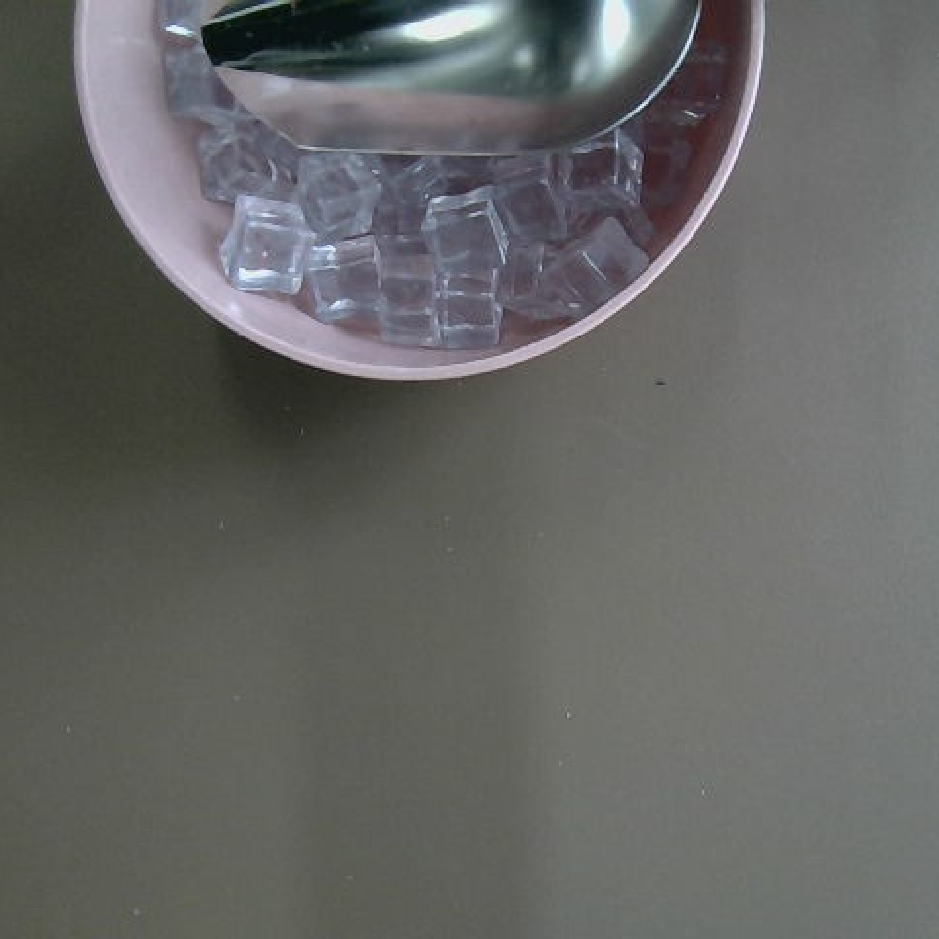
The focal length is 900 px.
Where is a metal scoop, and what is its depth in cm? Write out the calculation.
Location: (388, 77)
Edge pixels: (222, 77), (668, 77)
Apparent span = 668 - 222 = 446 px
Real span ≈ 13.6 cm
Depth = focal length * real span / apparent span = 900 * 13.6 / 446 = 27.4 cm
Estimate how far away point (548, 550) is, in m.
0.352
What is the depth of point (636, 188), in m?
0.289
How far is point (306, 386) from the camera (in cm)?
35.7
